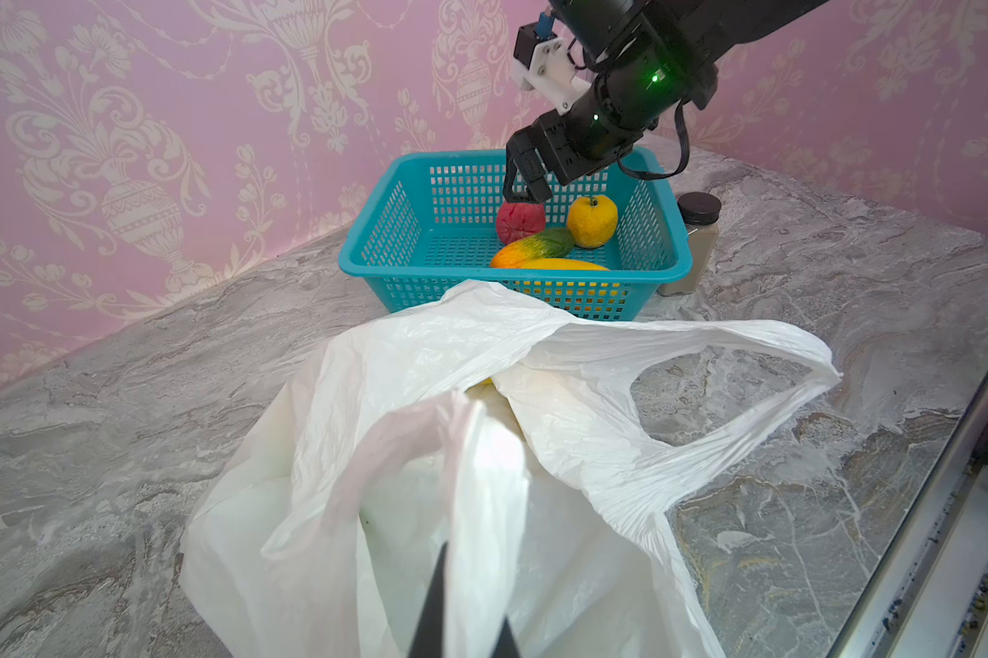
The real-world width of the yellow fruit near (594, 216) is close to 6.4 centimeters.
